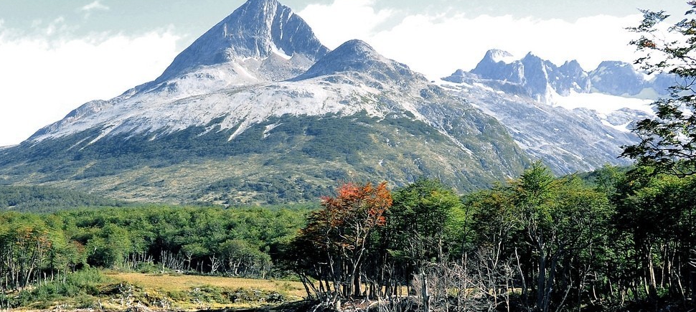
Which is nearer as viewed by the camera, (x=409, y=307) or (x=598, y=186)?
(x=409, y=307)

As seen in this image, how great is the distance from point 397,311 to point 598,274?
26.0 meters

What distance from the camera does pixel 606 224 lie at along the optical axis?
62.7 m

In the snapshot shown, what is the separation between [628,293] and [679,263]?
12849 mm

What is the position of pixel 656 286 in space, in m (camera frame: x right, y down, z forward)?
(32.52, 14.16, 77.92)

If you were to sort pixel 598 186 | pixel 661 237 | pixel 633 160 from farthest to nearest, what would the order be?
pixel 598 186 > pixel 661 237 > pixel 633 160

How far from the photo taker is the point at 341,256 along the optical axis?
74860 mm

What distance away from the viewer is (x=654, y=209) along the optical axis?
187 ft

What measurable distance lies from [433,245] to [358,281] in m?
13.6

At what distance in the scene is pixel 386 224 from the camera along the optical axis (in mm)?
71019

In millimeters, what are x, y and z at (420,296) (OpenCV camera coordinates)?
(5440, 11328, 54948)

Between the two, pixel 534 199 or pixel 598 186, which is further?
pixel 598 186

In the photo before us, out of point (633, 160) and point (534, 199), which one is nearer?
point (633, 160)

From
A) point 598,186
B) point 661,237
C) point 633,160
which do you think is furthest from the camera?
point 598,186

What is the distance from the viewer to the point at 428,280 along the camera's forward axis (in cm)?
5590

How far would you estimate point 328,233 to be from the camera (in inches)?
2758

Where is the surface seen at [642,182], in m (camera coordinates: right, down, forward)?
(24.28, 2.28, 60.82)

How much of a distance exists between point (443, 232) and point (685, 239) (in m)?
19.8

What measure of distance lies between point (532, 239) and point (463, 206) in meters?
19.9

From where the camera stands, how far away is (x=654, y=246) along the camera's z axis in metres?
70.7

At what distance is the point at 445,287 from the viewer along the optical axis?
56.5 metres

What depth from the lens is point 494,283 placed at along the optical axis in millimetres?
58474

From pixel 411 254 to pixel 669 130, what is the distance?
46.9 m
